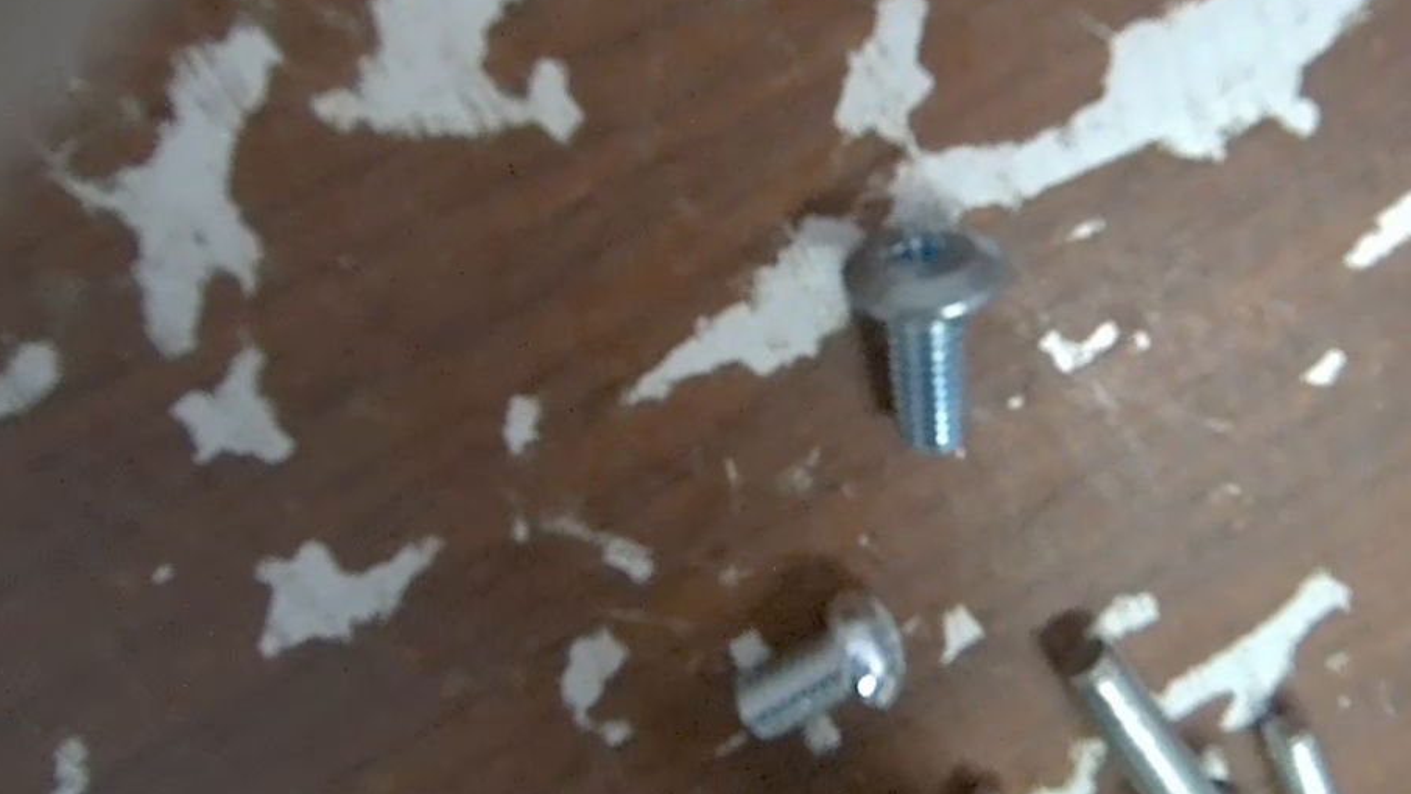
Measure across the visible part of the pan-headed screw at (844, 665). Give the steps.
Real size ≈ 1.4 cm
Opposite edges: (756, 737), (895, 625)
Size in pixels = √((895 − 756)² + (737 − 625)²) = 179 px
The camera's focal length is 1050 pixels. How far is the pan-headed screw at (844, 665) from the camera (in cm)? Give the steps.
Distance from the camera = focal length × real size ÷ size in pixels = 1050 × 1.4 ÷ 179 = 8.2 cm
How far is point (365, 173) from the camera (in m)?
0.072
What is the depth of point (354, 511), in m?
0.080
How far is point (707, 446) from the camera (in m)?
0.082
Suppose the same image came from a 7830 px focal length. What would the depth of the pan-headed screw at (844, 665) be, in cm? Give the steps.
Distance from the camera = focal length × real size ÷ size in pixels = 7830 × 1.4 ÷ 179 = 61.2 cm
